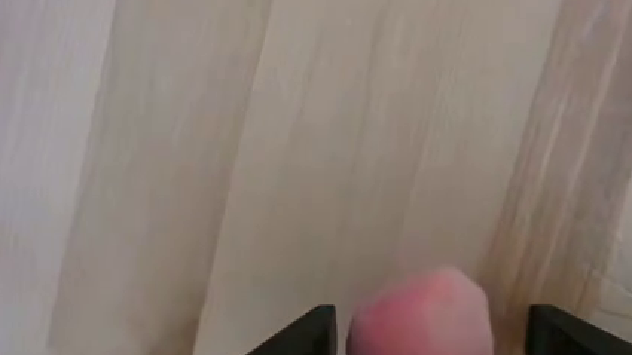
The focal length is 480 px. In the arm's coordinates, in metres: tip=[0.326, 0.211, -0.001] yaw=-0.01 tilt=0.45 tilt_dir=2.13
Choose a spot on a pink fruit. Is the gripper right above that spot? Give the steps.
Pink fruit: pixel (421, 334)
Going straight down, the gripper lands at: (432, 323)
Gap right in the picture ≈ -0.001 m
Gap up in the picture ≈ -0.001 m
Picture right, in the arm's axes = (cos(yaw), sin(yaw)) = (cos(-0.01), sin(-0.01)) = (1.000, -0.010)
Picture up, in the arm's axes = (-sin(yaw), cos(yaw)) = (0.010, 1.000)
Move = gap right × picture right + gap up × picture up = -0.001 × (1.000, -0.010) + (-0.001) × (0.010, 1.000) = (-0.001, -0.001) m
New position = tip + move = (0.326, 0.211) + (-0.001, -0.001) = (0.325, 0.210) m
Length of the move = √((-0.001)² + (-0.001)²) = 0.001 m
Lined up (within 0.02 m)? 0.001 < 0.02, so yes
